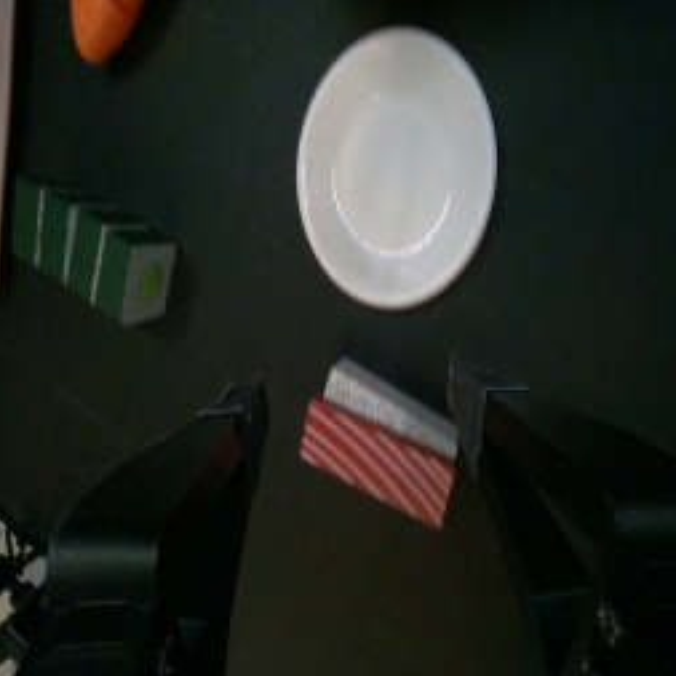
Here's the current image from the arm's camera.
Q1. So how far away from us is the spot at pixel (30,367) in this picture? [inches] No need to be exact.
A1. about 12 in

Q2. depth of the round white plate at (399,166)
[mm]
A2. about 199 mm

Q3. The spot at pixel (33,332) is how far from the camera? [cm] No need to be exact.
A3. about 30 cm

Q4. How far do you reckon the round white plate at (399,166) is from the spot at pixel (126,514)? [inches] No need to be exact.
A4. about 7 in

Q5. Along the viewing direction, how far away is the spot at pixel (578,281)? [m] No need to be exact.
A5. about 0.18 m

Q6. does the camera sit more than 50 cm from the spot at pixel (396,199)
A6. no

